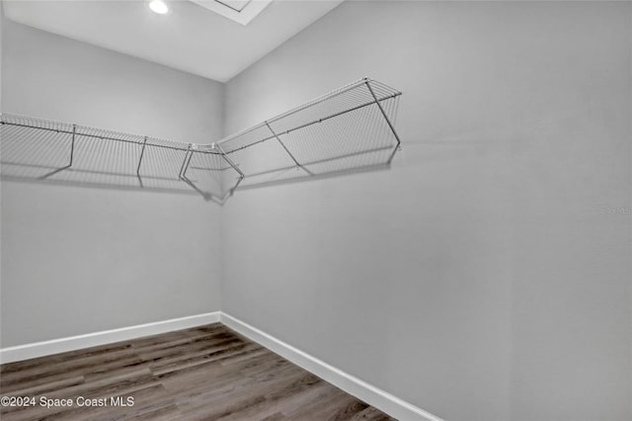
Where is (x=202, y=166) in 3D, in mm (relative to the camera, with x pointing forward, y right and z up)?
(3244, -1076, 418)

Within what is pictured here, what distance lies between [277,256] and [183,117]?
163 centimetres

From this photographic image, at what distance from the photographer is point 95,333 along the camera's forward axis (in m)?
2.64

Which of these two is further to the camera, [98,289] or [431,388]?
[98,289]

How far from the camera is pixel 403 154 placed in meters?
1.75

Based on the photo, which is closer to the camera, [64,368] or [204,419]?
[204,419]

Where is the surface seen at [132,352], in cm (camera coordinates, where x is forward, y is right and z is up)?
(254, -136, -105)

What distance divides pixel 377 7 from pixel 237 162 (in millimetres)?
1771

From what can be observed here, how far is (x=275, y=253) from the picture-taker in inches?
103

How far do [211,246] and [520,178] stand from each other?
270 centimetres

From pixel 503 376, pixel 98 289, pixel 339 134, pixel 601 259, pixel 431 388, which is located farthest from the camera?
pixel 98 289

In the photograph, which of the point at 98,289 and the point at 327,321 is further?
the point at 98,289

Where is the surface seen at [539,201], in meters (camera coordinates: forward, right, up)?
(1.29, 0.84, 0.04)

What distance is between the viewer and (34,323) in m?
2.42

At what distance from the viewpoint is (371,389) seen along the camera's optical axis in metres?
1.84

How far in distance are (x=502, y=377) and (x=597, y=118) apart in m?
1.02

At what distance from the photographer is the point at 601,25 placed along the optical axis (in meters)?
1.16

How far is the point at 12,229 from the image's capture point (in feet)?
7.73

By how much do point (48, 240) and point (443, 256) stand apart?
270 cm

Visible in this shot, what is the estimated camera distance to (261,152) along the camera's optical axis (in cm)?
283

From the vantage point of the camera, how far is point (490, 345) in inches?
55.3

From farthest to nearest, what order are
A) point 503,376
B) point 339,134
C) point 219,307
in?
point 219,307 > point 339,134 > point 503,376

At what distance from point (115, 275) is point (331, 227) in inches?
73.9
